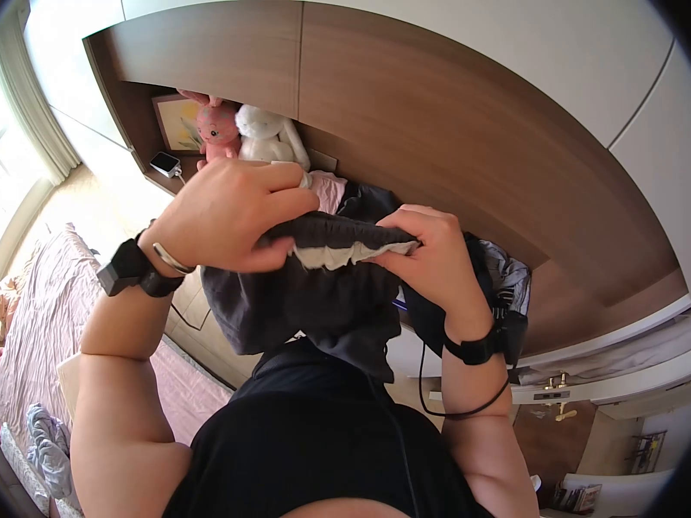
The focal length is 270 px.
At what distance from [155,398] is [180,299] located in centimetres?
135.2

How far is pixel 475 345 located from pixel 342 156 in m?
0.713

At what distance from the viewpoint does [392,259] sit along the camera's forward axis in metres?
0.282

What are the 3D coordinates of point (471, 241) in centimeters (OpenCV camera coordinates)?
(38.7, -5.2, 74.8)

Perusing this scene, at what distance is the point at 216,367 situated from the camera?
1390 millimetres

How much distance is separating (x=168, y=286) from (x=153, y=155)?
0.980 meters

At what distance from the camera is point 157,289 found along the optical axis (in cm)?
21.0

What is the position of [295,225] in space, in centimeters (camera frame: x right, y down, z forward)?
(-4.6, -3.1, 24.2)

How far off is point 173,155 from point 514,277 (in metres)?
1.365

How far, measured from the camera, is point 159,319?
0.847 ft

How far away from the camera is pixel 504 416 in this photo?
0.283m

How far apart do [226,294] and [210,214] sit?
0.191 metres

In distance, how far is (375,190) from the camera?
0.837 metres

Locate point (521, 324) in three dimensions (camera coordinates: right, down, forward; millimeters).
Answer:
(210, 77, 258)

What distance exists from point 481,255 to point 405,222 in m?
0.607

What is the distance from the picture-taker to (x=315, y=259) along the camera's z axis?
278 mm

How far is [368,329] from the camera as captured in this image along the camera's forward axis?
415 mm

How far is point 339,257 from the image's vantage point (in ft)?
0.907
